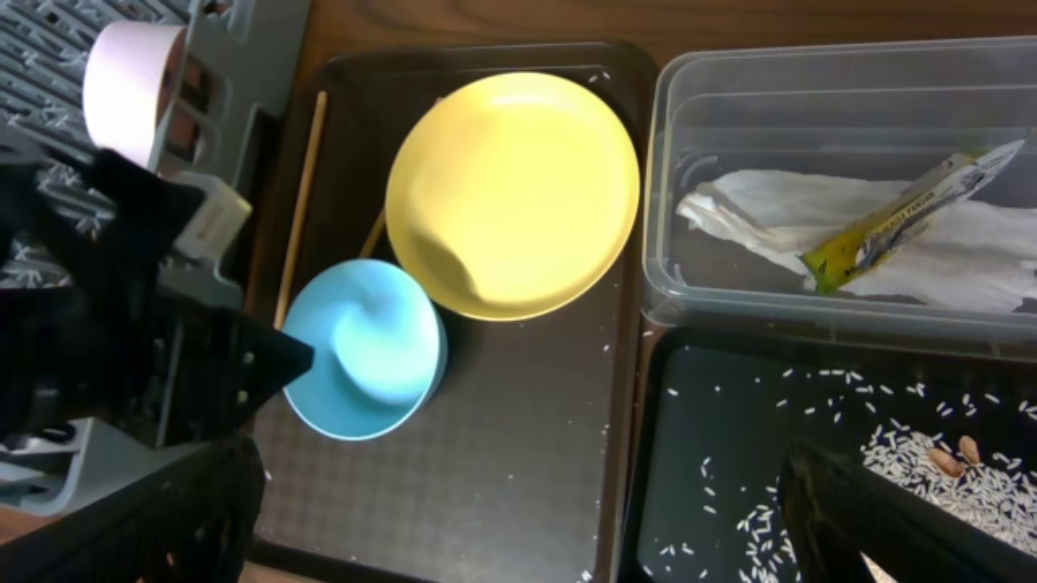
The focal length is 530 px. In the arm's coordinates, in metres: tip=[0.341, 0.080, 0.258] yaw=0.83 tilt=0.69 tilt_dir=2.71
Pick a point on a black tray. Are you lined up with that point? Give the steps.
Black tray: pixel (473, 499)
Going straight down, the gripper lands at: (615, 429)
Error right in the image ≈ -0.096 m
Error up in the image ≈ -0.047 m
Image right, in the arm's axes = (cos(yaw), sin(yaw)) = (cos(0.83), sin(0.83)) = (0.675, 0.738)
Image up, in the arm's axes = (-sin(yaw), cos(yaw)) = (-0.738, 0.675)
Move = error right · image right + error up · image up = -0.096 · (0.675, 0.738) + (-0.047) · (-0.738, 0.675) = (-0.030, -0.103) m
Goal = tip + move = (0.341, 0.080) + (-0.030, -0.103) = (0.311, -0.023) m
Length of the move = √((-0.030)² + (-0.103)²) = 0.107 m
Lined up (within 0.02 m)? 0.107 ≥ 0.02, so no
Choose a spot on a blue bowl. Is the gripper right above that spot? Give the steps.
Blue bowl: pixel (362, 314)
Going straight down, the gripper lands at: (615, 429)
Error right in the image ≈ -0.185 m
Error up in the image ≈ 0.082 m
Image right, in the arm's axes = (cos(yaw), sin(yaw)) = (cos(0.83), sin(0.83)) = (0.675, 0.738)
Image up, in the arm's axes = (-sin(yaw), cos(yaw)) = (-0.738, 0.675)
Move = error right · image right + error up · image up = -0.185 · (0.675, 0.738) + 0.082 · (-0.738, 0.675) = (-0.185, -0.081) m
Goal = tip + move = (0.341, 0.080) + (-0.185, -0.081) = (0.156, -0.001) m
Length of the move = √((-0.185)² + (-0.081)²) = 0.202 m
Lined up (within 0.02 m)? 0.202 ≥ 0.02, so no
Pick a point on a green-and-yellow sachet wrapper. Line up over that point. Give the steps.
Green-and-yellow sachet wrapper: pixel (854, 251)
Going straight down, the gripper lands at: (615, 429)
Error right in the image ≈ 0.140 m
Error up in the image ≈ 0.100 m
Image right, in the arm's axes = (cos(yaw), sin(yaw)) = (cos(0.83), sin(0.83)) = (0.675, 0.738)
Image up, in the arm's axes = (-sin(yaw), cos(yaw)) = (-0.738, 0.675)
Move = error right · image right + error up · image up = 0.140 · (0.675, 0.738) + 0.100 · (-0.738, 0.675) = (0.021, 0.171) m
Goal = tip + move = (0.341, 0.080) + (0.021, 0.171) = (0.362, 0.251) m
Length of the move = √(0.021² + 0.171²) = 0.172 m
Lined up before the move (within 0.02 m)? 0.172 ≥ 0.02, so no
